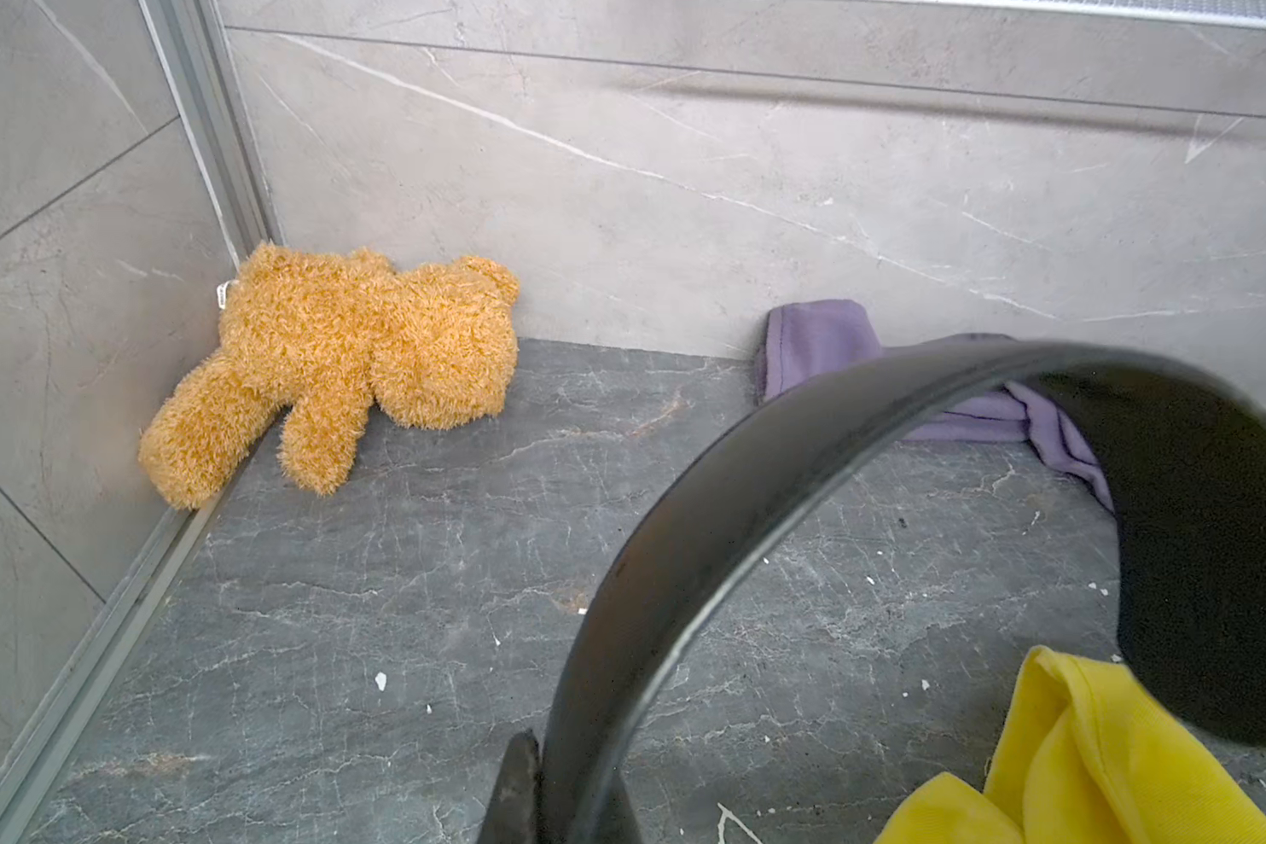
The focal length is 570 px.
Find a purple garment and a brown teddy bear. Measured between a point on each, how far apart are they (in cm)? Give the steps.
Purple garment: at (820, 336), depth ≈ 49.9 cm
Brown teddy bear: at (342, 336), depth ≈ 40.5 cm
Offset in the image plane ≈ 38.0 cm
Depth offset = 49.9 - 40.5 = 9.4 cm
Total distance = sqrt(offset in the image plane^2 + depth offset^2) = sqrt(38.0^2 + 9.4^2) = 39.1 cm
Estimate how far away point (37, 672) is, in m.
0.362
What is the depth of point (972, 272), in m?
0.501
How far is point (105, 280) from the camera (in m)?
0.389
